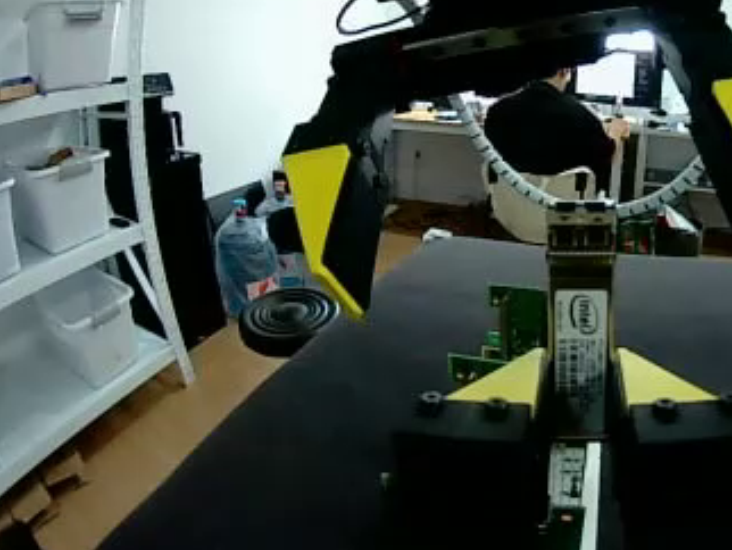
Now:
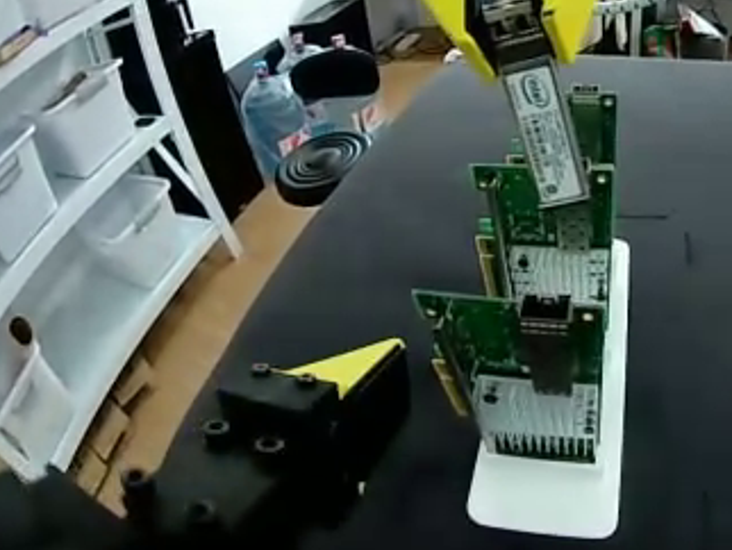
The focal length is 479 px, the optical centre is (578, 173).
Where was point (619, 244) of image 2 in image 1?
[593, 444]
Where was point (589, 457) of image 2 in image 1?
out of view
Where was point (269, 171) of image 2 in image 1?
[234, 310]
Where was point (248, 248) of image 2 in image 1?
[202, 381]
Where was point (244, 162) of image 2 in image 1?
[210, 295]
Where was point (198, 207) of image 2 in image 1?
[157, 325]
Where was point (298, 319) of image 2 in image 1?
[249, 469]
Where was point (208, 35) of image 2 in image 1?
[194, 157]
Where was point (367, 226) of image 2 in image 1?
[329, 392]
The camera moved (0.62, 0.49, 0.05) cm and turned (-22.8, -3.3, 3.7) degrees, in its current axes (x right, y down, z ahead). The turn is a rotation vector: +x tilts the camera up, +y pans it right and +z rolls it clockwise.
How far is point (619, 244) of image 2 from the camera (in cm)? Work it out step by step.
Same point in image 1: (593, 444)
Lens distortion: too large to triangulate
Depth ≈ 38.2 cm
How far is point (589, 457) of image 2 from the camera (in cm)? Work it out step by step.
Same point in image 1: out of view, so can't triangulate
Depth ≈ 20.1 cm
